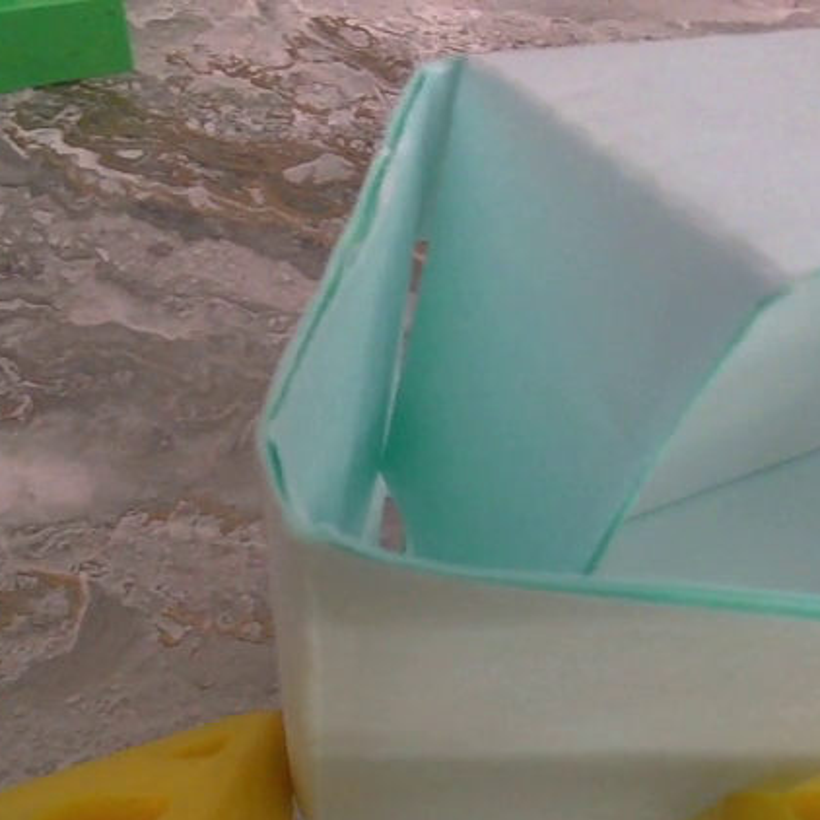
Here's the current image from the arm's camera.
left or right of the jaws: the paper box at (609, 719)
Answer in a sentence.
Compared with the jaws, the paper box is off to the right.

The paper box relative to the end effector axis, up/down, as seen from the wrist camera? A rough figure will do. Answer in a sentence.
In the gripper's frame, the paper box sits relative to its pointing line, up or down, at 3 centimeters up.

